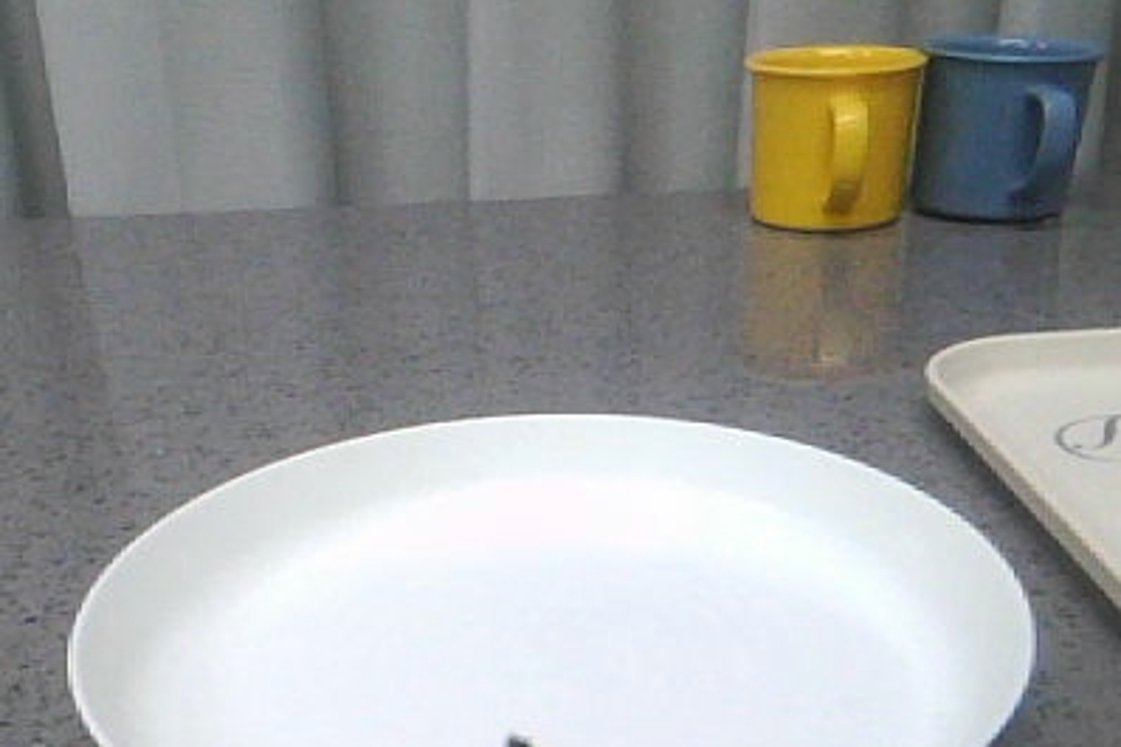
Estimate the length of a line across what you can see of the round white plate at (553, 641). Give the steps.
True size ≈ 16.9 cm
Edge pixels: (69, 645), (1026, 689)
Apparent size = √((1026 − 69)² + (689 − 645)²) = 958 px
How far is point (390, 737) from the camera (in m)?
0.262
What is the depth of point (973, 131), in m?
0.591
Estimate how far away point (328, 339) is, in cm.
49.7
